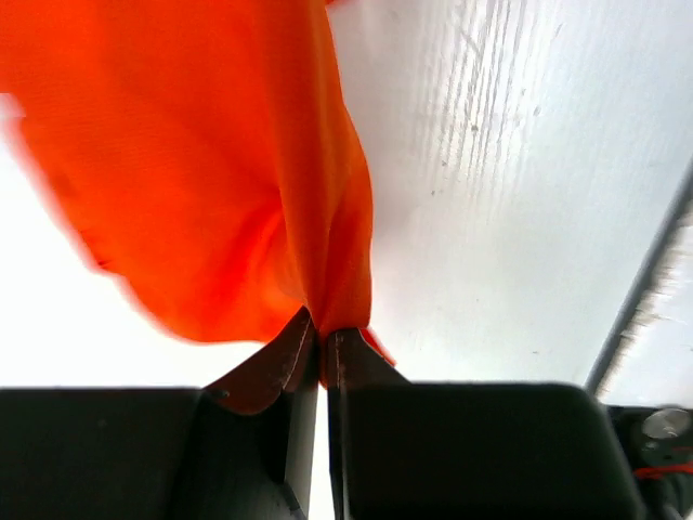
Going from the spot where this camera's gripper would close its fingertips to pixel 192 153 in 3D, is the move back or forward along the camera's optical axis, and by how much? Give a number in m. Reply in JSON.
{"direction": "forward", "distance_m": 0.040}

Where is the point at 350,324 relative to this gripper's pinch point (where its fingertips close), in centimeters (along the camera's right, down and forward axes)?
(0.8, 0.0, -2.8)

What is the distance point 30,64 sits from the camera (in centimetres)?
17.3

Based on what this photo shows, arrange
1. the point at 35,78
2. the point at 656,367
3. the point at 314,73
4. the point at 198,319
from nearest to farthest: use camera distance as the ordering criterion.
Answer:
the point at 314,73 → the point at 35,78 → the point at 198,319 → the point at 656,367

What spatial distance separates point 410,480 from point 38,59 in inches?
8.51

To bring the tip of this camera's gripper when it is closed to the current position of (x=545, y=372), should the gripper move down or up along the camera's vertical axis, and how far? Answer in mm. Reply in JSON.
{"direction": "down", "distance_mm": 53}

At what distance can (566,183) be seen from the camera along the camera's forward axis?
211mm

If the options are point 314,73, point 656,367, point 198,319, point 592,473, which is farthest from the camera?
point 656,367

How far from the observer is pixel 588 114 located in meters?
0.19

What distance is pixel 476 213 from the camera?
0.22 metres

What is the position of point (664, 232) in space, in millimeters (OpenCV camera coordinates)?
(172, -18, 224)

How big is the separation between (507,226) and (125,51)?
0.643 ft

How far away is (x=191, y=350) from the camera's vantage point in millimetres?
279

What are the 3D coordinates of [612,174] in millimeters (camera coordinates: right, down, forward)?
(134, -46, 208)

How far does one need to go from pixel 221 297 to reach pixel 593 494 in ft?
0.70

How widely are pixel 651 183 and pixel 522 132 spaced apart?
0.07 metres

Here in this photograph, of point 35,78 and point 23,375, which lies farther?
point 23,375

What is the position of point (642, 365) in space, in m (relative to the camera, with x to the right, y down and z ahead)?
(0.196, 0.064, 0.273)

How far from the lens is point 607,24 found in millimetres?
175

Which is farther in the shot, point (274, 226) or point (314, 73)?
point (274, 226)

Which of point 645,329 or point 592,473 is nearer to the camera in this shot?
point 592,473

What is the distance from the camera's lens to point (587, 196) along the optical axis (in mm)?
215

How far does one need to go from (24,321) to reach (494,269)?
11.66 inches

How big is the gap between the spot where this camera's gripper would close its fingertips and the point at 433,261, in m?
0.11

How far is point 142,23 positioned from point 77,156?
6.9 centimetres

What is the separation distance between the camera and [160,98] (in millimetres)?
177

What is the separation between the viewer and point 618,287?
0.24m
